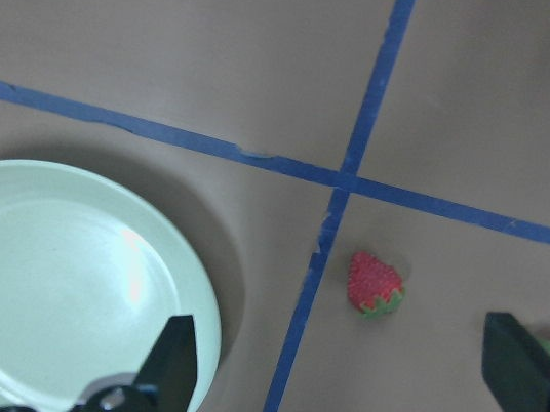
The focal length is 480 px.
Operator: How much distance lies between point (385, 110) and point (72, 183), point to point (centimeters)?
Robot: About 17.0 centimeters.
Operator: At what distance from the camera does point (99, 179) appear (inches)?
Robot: About 9.7 inches.
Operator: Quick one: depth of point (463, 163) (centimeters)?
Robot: About 25.8 centimeters.
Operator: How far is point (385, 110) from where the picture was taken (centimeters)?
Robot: About 25.3 centimeters.
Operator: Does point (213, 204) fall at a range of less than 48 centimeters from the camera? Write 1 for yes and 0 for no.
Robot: 1
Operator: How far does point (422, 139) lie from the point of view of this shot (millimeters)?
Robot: About 256 millimeters.
